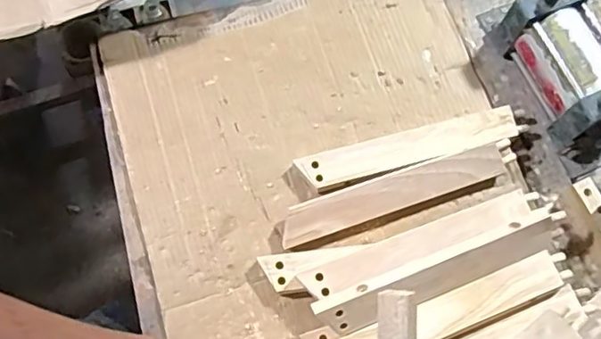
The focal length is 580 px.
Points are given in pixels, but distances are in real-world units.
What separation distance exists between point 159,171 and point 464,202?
15.21 inches

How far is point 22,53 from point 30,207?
1.475ft

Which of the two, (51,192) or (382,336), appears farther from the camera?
(51,192)

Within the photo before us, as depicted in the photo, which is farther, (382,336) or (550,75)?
(550,75)

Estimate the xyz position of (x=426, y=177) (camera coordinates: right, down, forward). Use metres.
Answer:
(0.153, 0.009, 0.701)

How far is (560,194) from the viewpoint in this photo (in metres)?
0.74

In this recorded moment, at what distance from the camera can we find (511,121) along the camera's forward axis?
737 millimetres

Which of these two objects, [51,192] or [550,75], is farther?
[51,192]

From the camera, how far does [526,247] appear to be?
2.178 ft

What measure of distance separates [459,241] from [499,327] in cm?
10.6

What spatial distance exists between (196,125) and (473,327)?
1.367 feet

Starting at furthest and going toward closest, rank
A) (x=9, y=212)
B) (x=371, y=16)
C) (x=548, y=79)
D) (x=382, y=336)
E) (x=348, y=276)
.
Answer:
(x=9, y=212)
(x=371, y=16)
(x=548, y=79)
(x=348, y=276)
(x=382, y=336)

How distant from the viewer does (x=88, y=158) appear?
4.826 ft

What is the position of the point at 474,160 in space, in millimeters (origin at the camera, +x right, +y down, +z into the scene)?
(215, -12, 712)

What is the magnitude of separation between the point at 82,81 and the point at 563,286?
46.99 inches

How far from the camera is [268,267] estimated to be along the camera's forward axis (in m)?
0.68

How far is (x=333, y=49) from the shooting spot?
0.78m

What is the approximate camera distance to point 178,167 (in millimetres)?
724

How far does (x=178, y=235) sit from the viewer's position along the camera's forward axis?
70.1cm

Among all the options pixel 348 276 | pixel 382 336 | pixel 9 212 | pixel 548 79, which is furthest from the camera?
pixel 9 212

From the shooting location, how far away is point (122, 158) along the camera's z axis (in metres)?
0.73

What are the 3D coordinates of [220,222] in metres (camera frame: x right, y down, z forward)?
(-0.098, 0.065, 0.706)

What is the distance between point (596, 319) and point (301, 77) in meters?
0.46
